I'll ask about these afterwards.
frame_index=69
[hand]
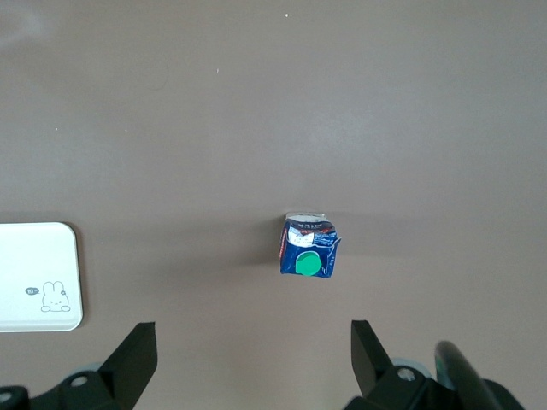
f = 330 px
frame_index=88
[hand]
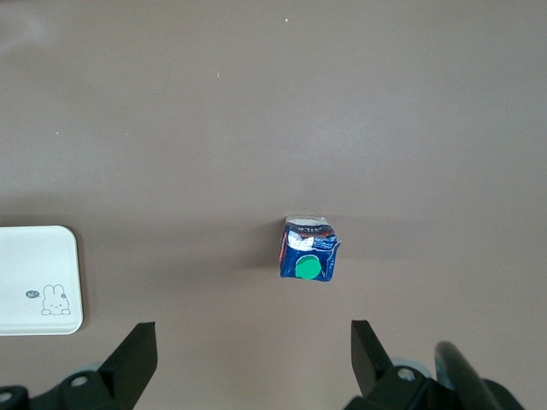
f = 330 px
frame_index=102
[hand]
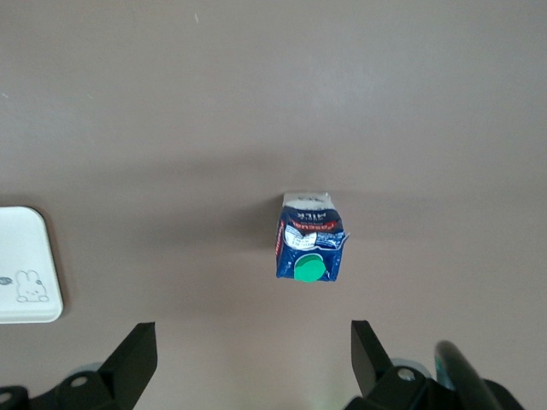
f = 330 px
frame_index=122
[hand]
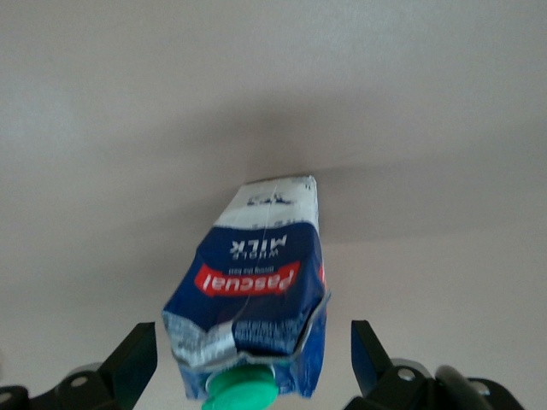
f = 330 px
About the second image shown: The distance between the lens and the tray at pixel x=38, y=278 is 0.65 meters.
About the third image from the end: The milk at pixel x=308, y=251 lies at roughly 0.43 meters from the camera.
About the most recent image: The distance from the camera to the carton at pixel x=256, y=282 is 0.17 meters.
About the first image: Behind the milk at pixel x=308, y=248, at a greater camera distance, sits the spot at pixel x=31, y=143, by 0.20 meters.
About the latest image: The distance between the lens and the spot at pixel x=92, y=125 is 0.32 meters.
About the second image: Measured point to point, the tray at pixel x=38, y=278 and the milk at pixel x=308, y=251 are 0.56 meters apart.
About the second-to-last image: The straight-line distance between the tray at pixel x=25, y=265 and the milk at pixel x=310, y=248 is 0.54 meters.
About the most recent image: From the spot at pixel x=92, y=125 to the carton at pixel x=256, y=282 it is 0.25 meters.
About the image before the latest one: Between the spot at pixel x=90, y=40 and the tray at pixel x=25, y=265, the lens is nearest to the spot at pixel x=90, y=40.
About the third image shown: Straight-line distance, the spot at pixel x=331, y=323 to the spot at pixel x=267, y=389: 0.19 meters.
